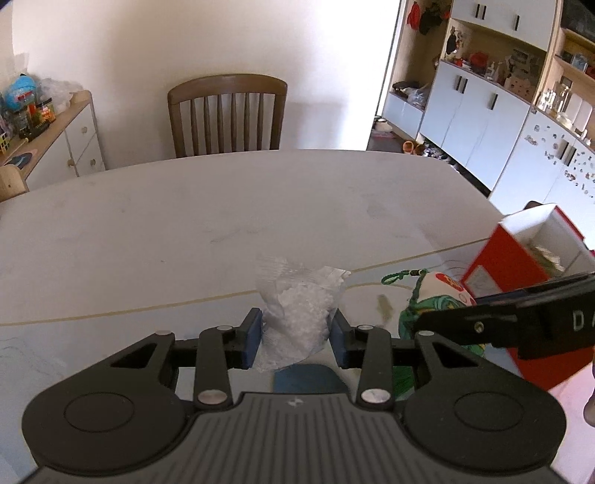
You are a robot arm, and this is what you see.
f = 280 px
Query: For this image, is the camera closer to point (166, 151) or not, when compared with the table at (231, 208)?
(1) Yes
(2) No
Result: 2
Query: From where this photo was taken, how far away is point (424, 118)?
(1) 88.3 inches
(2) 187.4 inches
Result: 1
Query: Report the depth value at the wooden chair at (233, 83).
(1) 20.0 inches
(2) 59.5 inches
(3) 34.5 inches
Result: 3
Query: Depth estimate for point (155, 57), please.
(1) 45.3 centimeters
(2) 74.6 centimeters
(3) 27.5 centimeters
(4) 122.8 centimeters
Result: 2
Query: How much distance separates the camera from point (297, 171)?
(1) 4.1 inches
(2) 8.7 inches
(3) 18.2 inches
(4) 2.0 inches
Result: 3
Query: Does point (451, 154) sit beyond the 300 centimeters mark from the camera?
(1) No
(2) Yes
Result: 1
